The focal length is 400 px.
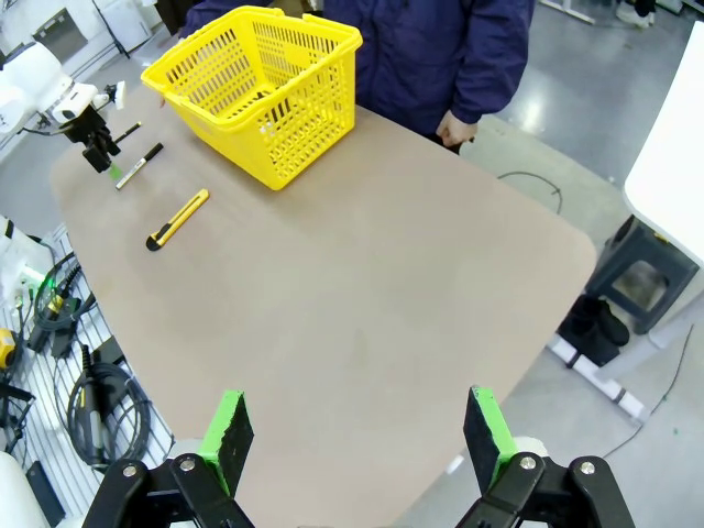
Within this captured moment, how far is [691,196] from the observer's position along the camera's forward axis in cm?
51.4

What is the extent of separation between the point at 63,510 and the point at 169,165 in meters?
0.78

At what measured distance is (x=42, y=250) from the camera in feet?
2.83

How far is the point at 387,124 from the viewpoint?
2.194 feet

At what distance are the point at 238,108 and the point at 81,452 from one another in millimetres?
784

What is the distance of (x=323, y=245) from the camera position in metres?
0.57

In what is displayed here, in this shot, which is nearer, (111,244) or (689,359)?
(111,244)

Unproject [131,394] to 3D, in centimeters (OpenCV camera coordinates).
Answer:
(-42.2, 22.7, 66.1)

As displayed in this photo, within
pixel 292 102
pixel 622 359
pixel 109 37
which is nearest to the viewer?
pixel 292 102

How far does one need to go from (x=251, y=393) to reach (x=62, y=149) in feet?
11.08

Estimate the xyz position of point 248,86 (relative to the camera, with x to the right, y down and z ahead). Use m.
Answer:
(-0.222, -0.401, 0.766)

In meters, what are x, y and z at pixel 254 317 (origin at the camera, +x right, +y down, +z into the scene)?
(-0.135, 0.058, 0.541)

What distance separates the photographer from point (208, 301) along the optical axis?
22.32 inches

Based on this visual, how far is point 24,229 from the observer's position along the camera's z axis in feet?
7.37

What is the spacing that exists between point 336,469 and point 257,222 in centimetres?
38.4

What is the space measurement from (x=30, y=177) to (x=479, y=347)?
3.72 m

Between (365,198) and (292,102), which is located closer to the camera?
(292,102)

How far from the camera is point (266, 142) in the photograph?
52.2cm

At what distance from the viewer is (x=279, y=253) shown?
0.58 metres

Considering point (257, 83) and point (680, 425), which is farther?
point (680, 425)

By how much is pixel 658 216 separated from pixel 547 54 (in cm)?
220.5

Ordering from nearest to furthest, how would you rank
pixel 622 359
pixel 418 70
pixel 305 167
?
1. pixel 305 167
2. pixel 418 70
3. pixel 622 359

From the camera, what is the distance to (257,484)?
0.43m
